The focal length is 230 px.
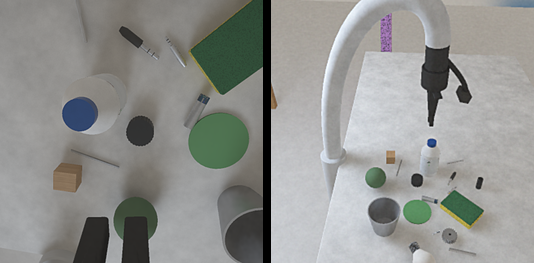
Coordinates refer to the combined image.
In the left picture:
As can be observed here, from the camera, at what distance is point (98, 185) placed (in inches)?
15.01

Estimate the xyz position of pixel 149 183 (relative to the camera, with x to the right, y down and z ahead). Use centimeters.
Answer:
(2.8, 8.3, 37.2)

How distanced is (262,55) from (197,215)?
0.834 ft

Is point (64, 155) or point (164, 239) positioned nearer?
point (64, 155)

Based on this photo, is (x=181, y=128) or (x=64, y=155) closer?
(x=181, y=128)

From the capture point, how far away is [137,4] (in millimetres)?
301

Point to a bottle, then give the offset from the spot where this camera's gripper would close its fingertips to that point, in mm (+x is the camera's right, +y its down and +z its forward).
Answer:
(93, 103), offset (-28, -69, 113)

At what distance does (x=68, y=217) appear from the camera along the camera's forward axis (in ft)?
1.325

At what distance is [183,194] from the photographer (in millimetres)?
372

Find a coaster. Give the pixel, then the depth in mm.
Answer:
(218, 140), 339 mm

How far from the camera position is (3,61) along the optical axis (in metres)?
0.337

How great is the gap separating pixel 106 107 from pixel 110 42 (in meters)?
0.128

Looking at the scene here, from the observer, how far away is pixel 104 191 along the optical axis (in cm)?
38.3

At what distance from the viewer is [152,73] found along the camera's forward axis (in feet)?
1.063

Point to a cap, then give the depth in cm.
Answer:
[140,131], 32.4 cm

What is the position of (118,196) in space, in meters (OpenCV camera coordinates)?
(-0.021, 0.106, 0.384)

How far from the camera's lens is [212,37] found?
281 mm

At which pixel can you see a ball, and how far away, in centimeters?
(135, 210), 33.0 centimeters

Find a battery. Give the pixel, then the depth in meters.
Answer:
(196, 111), 0.320 meters

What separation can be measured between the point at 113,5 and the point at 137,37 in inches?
2.06

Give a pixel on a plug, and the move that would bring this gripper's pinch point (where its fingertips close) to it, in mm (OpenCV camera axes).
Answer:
(137, 41), offset (14, -158, 198)

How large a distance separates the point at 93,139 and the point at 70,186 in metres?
0.077
